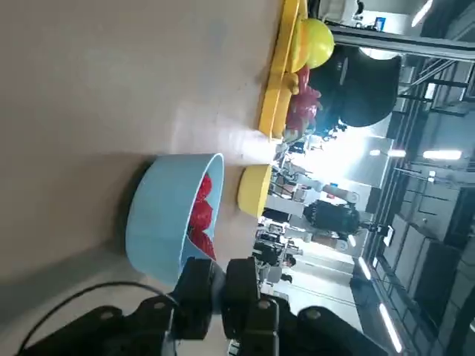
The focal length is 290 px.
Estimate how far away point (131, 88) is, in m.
0.186
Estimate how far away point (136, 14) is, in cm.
17.3
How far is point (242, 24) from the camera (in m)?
0.364
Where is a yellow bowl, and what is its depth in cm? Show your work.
Pixel: (254, 183)
Opposite edges: (248, 213), (258, 165)
Span in the image = √((258 - 248)² + (213 - 165)²) = 49 px
True span ≈ 9.8 cm
Depth = focal length × true span / span in the image = 290 × 9.8 / 49 = 58.0 cm
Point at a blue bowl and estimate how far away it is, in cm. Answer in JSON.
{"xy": [159, 248], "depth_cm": 18.2}
